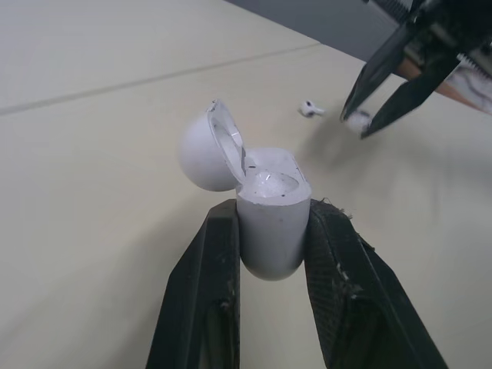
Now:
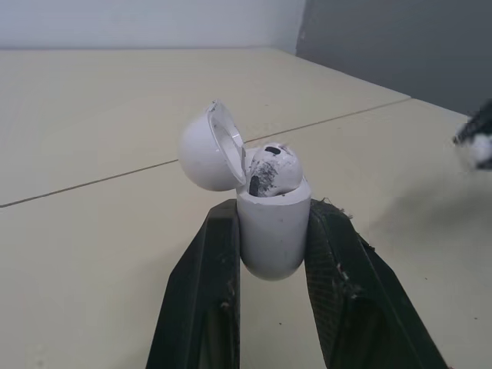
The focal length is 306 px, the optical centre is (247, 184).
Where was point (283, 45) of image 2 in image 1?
out of view
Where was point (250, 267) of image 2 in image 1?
on the gripper
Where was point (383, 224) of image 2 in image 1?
[293, 137]
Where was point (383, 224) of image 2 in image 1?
[293, 138]
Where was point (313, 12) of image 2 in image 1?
out of view
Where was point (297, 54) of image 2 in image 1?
out of view
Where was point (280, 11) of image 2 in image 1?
out of view
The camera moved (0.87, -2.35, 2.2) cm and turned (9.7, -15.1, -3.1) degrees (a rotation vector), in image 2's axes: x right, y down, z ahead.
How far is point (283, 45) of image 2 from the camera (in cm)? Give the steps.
In image 1: out of view, so can't triangulate
Depth by eye ≈ 86.0 cm
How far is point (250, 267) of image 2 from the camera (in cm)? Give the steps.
In image 1: it moves with the camera, so can't triangulate
Depth by eye ≈ 8.4 cm
